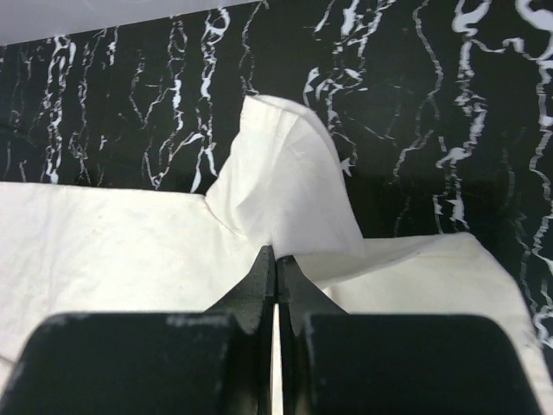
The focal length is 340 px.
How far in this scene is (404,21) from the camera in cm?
25.8

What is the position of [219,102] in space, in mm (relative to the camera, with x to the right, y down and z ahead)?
(-56, -101, 313)

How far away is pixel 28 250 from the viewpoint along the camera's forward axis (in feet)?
1.273

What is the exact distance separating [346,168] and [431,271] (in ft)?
0.320

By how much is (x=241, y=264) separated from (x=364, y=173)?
0.413 feet

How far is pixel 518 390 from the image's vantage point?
3.0cm

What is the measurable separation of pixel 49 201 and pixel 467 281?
16.69 inches

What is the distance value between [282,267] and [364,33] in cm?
23.1

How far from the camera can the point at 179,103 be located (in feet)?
1.081

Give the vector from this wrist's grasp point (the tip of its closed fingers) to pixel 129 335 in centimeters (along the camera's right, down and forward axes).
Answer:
(-1.3, -0.7, -11.6)

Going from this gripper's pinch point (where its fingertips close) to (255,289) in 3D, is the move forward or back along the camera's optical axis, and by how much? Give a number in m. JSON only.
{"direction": "back", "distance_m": 0.053}

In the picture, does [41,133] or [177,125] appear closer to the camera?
[177,125]

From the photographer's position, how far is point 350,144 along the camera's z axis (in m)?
0.266

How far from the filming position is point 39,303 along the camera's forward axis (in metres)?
0.374

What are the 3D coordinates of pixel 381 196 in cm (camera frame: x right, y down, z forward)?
(7.6, -1.1, 25.3)

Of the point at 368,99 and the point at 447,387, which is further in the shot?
the point at 368,99

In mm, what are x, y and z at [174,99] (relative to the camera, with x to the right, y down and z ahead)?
(-103, -109, 332)

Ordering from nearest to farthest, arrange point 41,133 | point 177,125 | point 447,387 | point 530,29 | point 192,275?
point 447,387 → point 530,29 → point 192,275 → point 177,125 → point 41,133

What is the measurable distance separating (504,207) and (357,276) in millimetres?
108

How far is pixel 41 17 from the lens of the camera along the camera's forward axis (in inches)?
14.61

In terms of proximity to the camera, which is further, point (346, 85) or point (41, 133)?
point (41, 133)

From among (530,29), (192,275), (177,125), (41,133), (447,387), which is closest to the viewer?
(447,387)

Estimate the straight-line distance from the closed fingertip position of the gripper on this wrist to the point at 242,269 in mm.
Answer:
145

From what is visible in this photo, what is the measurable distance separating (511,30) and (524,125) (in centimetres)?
6.8

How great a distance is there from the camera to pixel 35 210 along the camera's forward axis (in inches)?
15.33

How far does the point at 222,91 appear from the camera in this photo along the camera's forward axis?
31.2cm

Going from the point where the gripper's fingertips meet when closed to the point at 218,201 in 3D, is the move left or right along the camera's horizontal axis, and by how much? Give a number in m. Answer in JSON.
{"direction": "left", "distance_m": 0.052}
